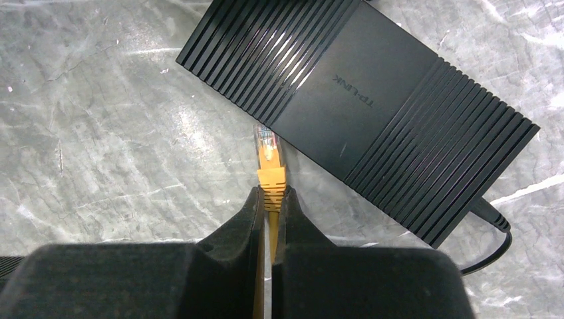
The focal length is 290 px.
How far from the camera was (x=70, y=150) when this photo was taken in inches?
6.30

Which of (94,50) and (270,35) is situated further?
(94,50)

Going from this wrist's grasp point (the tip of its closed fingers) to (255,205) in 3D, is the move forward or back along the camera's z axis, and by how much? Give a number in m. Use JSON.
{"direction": "back", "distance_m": 0.035}

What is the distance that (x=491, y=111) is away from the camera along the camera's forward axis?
0.380ft

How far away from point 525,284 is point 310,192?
0.123m

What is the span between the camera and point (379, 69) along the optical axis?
0.118 m

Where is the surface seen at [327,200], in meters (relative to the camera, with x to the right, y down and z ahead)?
(0.021, 0.022, 0.152)

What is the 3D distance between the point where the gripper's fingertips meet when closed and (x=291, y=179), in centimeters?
1.1

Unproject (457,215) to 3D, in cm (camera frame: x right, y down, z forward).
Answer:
(7.2, 2.4, 12.1)

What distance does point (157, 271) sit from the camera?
1.24 inches

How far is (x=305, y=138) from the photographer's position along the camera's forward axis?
124 millimetres

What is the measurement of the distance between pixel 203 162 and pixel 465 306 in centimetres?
14.1

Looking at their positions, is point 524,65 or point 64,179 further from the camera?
point 64,179

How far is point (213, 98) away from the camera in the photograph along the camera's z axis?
15.1 centimetres

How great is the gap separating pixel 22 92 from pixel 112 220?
0.087 metres

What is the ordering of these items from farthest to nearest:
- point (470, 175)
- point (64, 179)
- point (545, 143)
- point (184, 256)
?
point (64, 179) → point (545, 143) → point (470, 175) → point (184, 256)

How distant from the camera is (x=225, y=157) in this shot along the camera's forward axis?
0.154 meters

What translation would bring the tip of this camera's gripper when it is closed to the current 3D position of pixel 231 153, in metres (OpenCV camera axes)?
(-0.024, -0.021, 0.004)

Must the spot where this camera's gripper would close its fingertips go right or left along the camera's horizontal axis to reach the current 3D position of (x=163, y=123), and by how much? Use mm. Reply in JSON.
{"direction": "left", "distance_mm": 60}

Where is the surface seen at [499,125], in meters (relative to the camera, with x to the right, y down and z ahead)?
(0.086, -0.013, 0.116)

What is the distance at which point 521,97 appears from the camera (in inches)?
5.49

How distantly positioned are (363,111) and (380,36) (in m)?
0.031

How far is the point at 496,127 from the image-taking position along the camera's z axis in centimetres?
11.6

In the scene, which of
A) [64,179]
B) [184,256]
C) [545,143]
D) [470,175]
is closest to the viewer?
[184,256]

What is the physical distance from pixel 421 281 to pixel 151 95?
157 millimetres

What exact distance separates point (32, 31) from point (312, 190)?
0.566 ft
